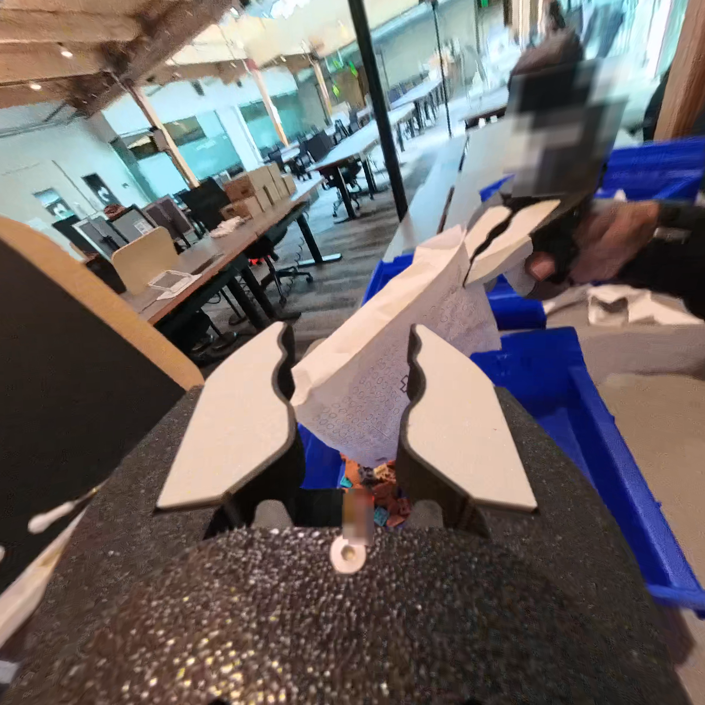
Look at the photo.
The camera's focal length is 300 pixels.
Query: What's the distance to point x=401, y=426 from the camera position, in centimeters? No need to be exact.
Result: 8 centimeters from the camera.
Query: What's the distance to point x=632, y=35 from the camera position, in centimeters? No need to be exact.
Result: 349 centimeters from the camera.
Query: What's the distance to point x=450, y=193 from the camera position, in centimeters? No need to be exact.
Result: 125 centimeters from the camera.
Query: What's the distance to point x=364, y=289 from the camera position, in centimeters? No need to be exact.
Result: 250 centimeters from the camera.
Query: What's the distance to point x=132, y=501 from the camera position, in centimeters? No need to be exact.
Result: 6 centimeters from the camera.
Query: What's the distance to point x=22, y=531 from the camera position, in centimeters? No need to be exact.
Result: 21 centimeters from the camera.
